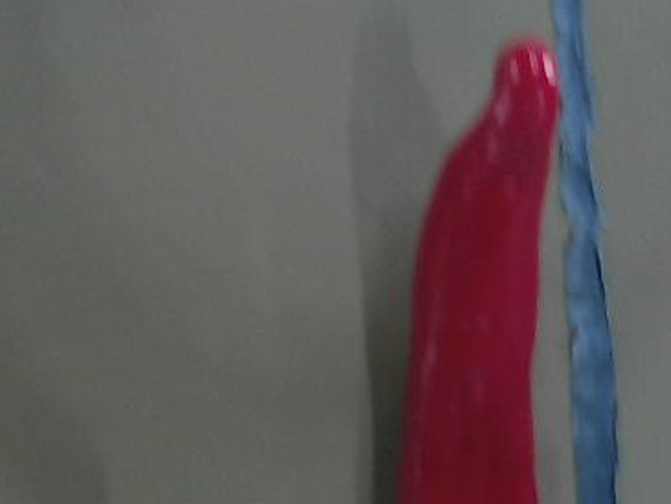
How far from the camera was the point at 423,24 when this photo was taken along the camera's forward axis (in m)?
0.182

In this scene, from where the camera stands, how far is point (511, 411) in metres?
0.173

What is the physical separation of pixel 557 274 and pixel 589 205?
16 millimetres

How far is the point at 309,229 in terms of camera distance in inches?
7.07

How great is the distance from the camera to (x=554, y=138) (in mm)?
182

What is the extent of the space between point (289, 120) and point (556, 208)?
2.35 inches

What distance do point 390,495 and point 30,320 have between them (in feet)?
0.274

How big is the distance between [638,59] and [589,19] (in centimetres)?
1.4

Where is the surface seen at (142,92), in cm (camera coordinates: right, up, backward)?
(-4.0, 3.3, -17.9)

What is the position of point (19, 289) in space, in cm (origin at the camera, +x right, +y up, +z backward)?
(-6.6, -0.8, -18.1)

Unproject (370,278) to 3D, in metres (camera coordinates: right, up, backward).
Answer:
(0.007, -0.006, -0.180)

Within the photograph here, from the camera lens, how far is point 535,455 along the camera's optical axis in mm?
180

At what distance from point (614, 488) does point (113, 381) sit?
0.357ft

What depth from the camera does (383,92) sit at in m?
0.181

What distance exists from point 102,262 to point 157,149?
0.086ft

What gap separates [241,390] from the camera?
180 mm

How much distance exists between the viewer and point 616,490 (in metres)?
0.182

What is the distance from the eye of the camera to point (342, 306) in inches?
7.08
